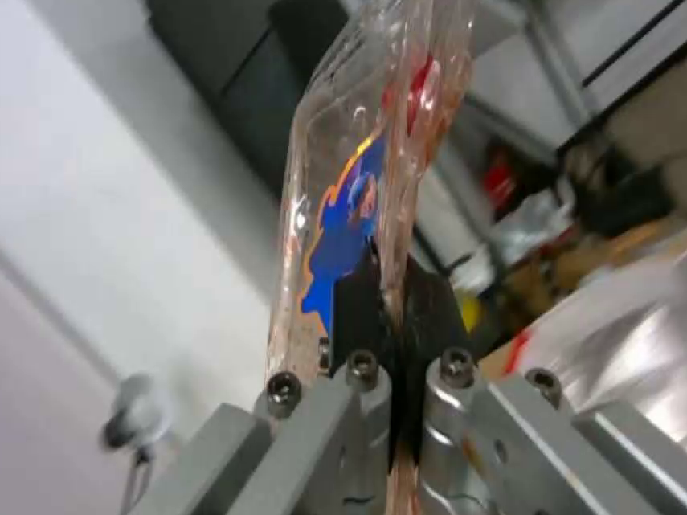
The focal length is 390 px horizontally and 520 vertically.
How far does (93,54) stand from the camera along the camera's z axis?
728mm

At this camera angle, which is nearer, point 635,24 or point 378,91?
point 378,91

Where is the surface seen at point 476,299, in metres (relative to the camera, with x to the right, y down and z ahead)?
(0.371, 0.087, 1.077)

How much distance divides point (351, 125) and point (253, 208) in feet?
2.52

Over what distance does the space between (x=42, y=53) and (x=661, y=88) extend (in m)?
2.86

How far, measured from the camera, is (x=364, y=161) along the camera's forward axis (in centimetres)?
14.7

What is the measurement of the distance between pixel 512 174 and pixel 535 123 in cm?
32.7

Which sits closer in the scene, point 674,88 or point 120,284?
point 120,284

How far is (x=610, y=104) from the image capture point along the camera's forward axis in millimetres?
2445

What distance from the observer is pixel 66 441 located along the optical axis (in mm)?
951

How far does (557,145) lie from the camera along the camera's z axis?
2592 mm

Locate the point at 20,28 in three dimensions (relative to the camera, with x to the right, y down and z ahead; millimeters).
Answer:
(-543, -289, 665)

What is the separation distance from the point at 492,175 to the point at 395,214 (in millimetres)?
2687

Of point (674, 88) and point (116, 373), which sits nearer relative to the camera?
point (116, 373)

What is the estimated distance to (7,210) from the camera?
33.84 inches

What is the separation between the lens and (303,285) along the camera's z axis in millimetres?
161

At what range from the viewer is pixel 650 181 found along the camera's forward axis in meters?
1.66
